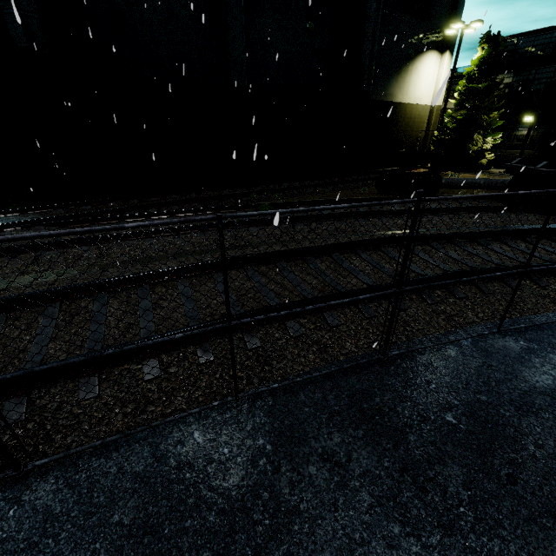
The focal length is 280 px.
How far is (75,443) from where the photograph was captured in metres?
2.68

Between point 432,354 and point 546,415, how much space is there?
47.5 inches

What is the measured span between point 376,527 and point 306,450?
2.51 feet

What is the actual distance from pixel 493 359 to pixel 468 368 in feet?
1.53

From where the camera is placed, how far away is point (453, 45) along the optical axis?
75.4ft

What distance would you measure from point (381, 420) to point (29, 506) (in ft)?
10.5

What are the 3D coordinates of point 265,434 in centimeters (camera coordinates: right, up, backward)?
(-13, -158, -280)

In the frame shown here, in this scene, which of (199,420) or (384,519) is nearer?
(384,519)

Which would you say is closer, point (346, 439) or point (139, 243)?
point (346, 439)

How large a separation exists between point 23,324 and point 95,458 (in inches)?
113

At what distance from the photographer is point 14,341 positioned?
3.86 meters

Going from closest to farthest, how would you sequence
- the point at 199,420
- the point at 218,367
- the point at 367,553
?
the point at 367,553, the point at 199,420, the point at 218,367

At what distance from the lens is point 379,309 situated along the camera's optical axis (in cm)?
461

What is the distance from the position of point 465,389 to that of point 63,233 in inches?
167

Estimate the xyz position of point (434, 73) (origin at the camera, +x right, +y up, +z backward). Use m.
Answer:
(13.33, 17.39, -23.62)

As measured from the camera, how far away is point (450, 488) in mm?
2375

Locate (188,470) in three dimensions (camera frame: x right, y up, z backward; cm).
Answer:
(-80, -173, -251)

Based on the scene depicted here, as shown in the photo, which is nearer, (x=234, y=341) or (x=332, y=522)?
(x=332, y=522)

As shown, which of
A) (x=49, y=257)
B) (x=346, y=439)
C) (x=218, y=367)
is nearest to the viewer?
(x=346, y=439)

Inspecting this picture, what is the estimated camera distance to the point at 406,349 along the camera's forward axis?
3.78 m

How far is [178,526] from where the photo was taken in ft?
7.05

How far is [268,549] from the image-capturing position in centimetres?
203

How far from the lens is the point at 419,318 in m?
4.48
